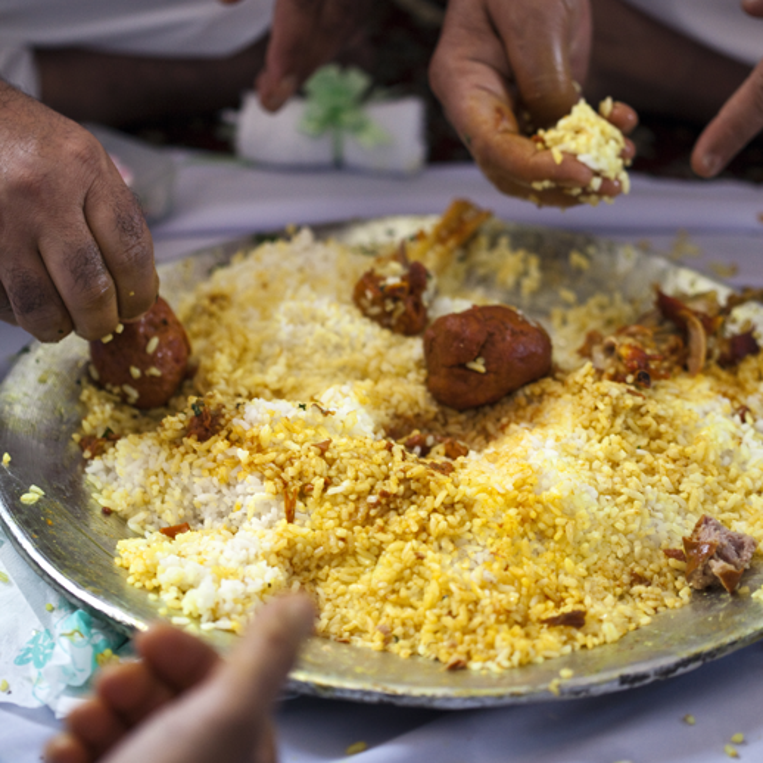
Relative to the camera, the white napkin at pixel column 320, row 149 sits at a depth of 106.1 centimeters.
Edge to edge, the handful of rice at pixel column 588, row 146 spans 5.9 centimeters.
The estimated length of the white napkin at pixel column 320, row 149 is 17.0 centimeters.
Width-wise, the green leaf decoration at pixel column 340, row 108 comes in at 8.2 centimeters.
Comparing how far the green leaf decoration at pixel column 340, row 108 and the browned meat ball at pixel column 483, row 355 are from the camera, the nearer is the browned meat ball.
The width of the browned meat ball at pixel column 483, row 355 is 7.6 centimeters.
The distance from the camera to the handful of rice at pixel column 588, row 146 is 71.4 centimeters.
